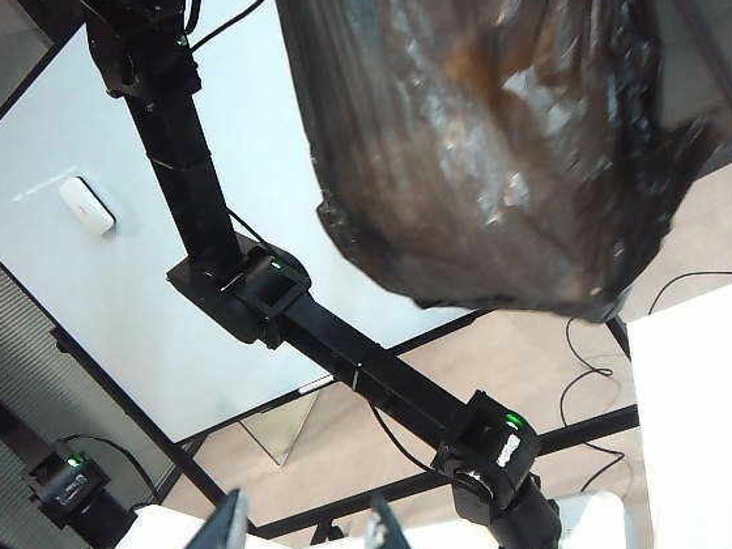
- Estimate depth: pixel (203, 200). Answer in cm. Round it. Tell me briefly.
- Roughly 51 centimetres.
- What's the camera depth reading for pixel (93, 498), in cm? Round it. Tell me briefly.
- 75 centimetres or so.
- Estimate depth: pixel (703, 15). Answer in cm. Round it. Tell me briefly.
- About 241 centimetres.
- Range to pixel (232, 150), in cm? Round it. Tell me briefly.
- 111 centimetres or so.
- i need the depth for pixel (12, 149)
Answer in cm. Round it. Tell me briefly.
- About 128 centimetres from the camera.
- In the actual world, pixel (93, 498) is how far from pixel (703, 15), in cm? Round it. Answer in a sentence.
- The distance is about 273 centimetres.
- How far is pixel (703, 252) to pixel (315, 468), in cm? Round it. Answer in a sentence.
- I'd say 164 centimetres.
